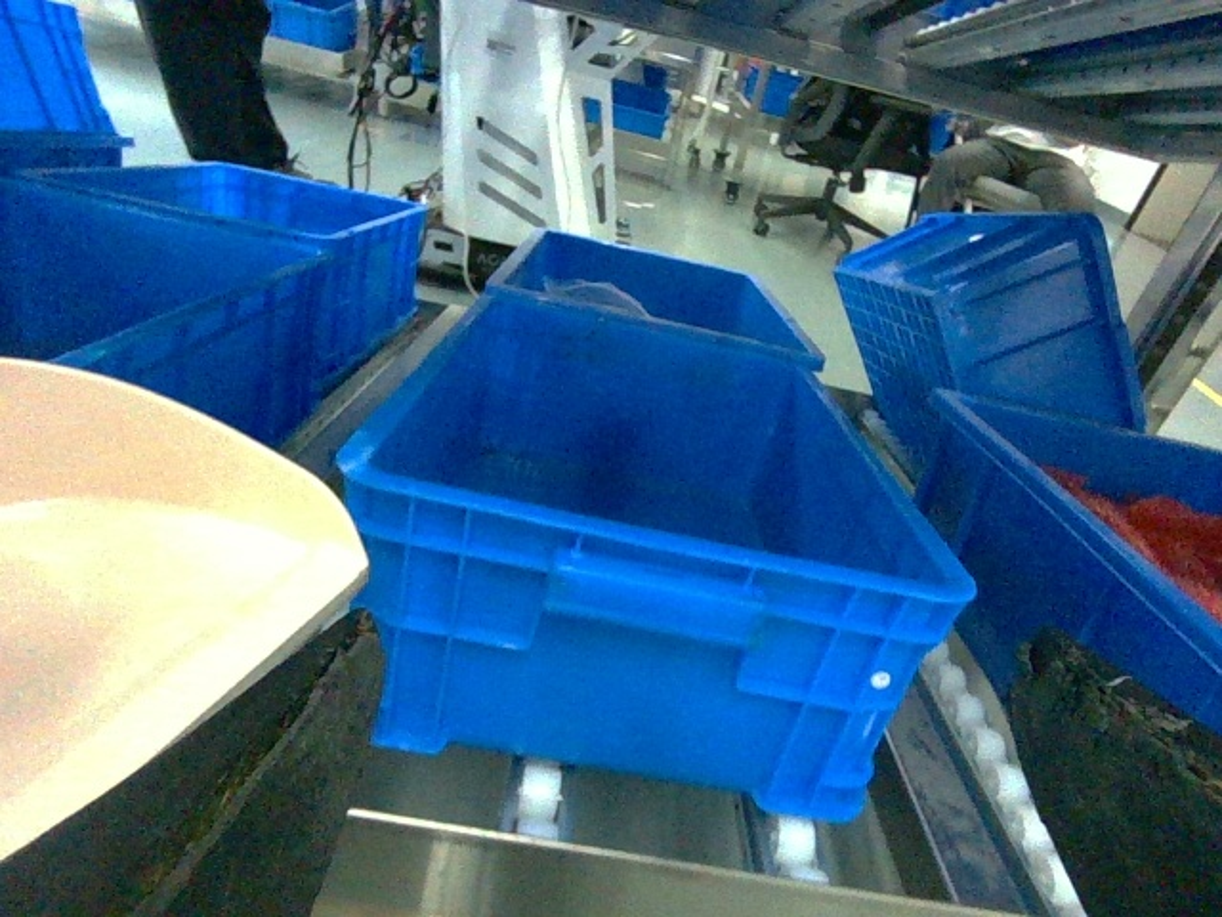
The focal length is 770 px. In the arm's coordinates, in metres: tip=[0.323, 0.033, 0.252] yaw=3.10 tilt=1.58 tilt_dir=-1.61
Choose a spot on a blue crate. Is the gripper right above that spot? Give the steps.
Blue crate: pixel (652, 564)
Spot straight below the gripper: below the picture
Offset right in the picture ≈ 0.034 m
Offset up in the picture ≈ 0.218 m
Picture right, in the arm's axes = (cos(yaw), sin(yaw)) = (cos(3.10), sin(3.10)) = (-0.999, 0.042)
Picture up, in the arm's axes = (-sin(yaw), cos(yaw)) = (-0.042, -0.999)
Move = offset right × picture right + offset up × picture up = 0.034 × (-0.999, 0.042) + 0.218 × (-0.042, -0.999) = (-0.043, -0.216) m
Goal = tip + move = (0.323, 0.033) + (-0.043, -0.216) = (0.280, -0.183) m
Length of the move = √((-0.043)² + (-0.216)²) = 0.220 m
Lined up (within 0.02 m)? 0.220 ≥ 0.02, so no
